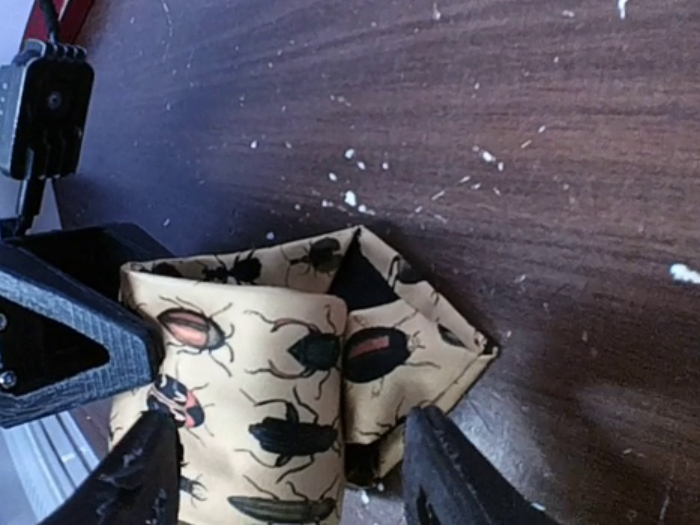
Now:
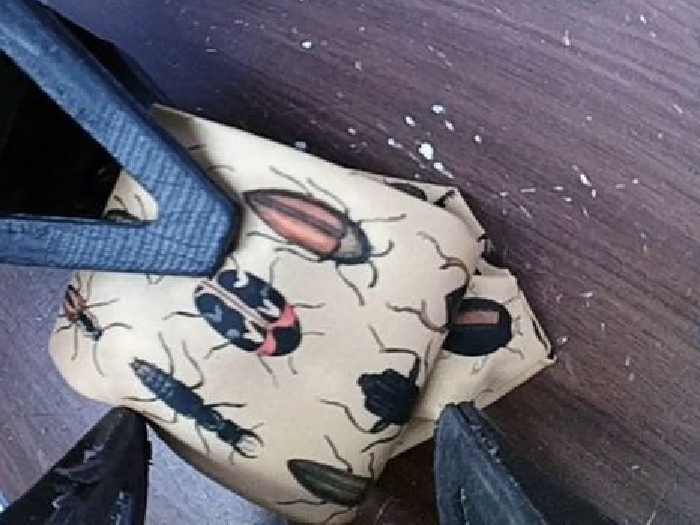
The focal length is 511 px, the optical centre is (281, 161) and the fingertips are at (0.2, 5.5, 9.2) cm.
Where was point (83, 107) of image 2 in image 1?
[49, 308]
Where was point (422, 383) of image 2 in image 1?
[330, 414]
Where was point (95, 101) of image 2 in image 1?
[53, 300]
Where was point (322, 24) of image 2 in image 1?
[258, 120]
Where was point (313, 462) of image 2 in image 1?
[244, 496]
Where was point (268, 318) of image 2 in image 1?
[180, 404]
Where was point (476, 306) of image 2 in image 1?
[366, 336]
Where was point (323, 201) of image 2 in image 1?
[189, 309]
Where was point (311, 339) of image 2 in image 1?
[209, 410]
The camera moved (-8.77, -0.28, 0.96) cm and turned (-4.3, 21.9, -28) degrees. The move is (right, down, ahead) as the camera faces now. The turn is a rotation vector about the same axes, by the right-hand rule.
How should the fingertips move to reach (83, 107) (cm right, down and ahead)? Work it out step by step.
Match in image 1: (49, 308)
Lens distortion: too large to triangulate
Depth ≈ 9.2 cm
Right of the camera ≈ -3.8 cm
Down from the camera ≈ -1.0 cm
Offset = (right, down, depth) − fingertips = (-3.8, -1.0, 9.2) − (0.2, 5.5, 9.2) = (-4.0, -6.5, 0.0) cm
Between the fingers? no
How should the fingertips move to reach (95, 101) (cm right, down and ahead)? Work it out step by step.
Match in image 1: (53, 300)
Lens distortion: too large to triangulate
Depth ≈ 9.2 cm
Right of the camera ≈ -3.5 cm
Down from the camera ≈ -1.2 cm
Offset = (right, down, depth) − fingertips = (-3.5, -1.2, 9.2) − (0.2, 5.5, 9.2) = (-3.7, -6.7, 0.0) cm
Between the fingers? no
